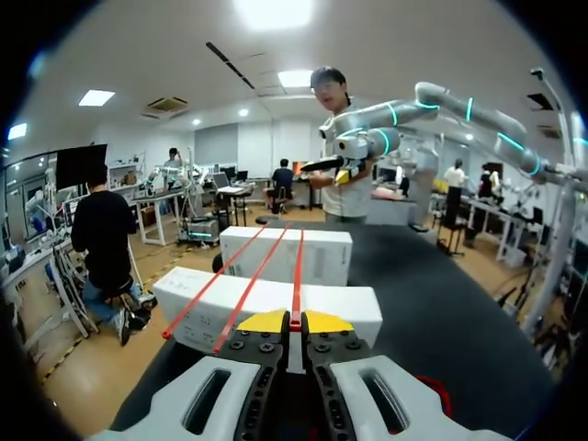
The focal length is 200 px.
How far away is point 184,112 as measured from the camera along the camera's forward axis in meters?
3.43

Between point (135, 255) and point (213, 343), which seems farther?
point (135, 255)

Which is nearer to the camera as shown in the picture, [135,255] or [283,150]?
[135,255]

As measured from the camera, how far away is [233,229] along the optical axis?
434mm

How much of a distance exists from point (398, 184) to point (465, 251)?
2983 millimetres

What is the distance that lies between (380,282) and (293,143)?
4892 mm

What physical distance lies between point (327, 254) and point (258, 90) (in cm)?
394.8

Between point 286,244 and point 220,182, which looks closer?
point 286,244

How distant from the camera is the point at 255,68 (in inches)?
85.60

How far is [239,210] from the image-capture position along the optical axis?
13.839ft

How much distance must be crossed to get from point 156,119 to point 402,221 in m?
5.29

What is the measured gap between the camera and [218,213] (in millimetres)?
2650

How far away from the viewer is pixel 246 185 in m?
2.75

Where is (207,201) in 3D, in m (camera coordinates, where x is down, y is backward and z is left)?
(-0.723, -5.054, 2.574)

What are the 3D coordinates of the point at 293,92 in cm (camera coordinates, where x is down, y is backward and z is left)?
(-276.3, -329.4, 9.8)

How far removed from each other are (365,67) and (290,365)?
3316 millimetres

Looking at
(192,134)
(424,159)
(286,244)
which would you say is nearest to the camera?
(286,244)

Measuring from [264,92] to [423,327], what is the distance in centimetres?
424.4

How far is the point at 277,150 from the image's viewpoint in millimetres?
4883

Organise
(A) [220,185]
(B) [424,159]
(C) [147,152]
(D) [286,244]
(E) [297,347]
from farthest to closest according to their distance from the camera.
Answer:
(C) [147,152] > (A) [220,185] > (B) [424,159] > (D) [286,244] > (E) [297,347]

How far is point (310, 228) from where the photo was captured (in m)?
0.81

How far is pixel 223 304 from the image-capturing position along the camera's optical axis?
7.29 inches

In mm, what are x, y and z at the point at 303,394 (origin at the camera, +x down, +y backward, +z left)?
(204, -172, -7)
